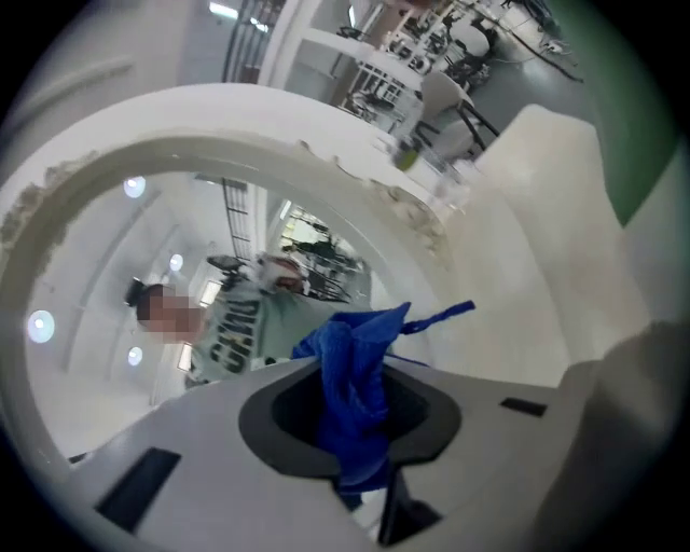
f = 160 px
* **depth of pixel (447, 353):** 0.150 meters
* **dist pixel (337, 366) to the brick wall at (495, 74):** No brick wall in this image
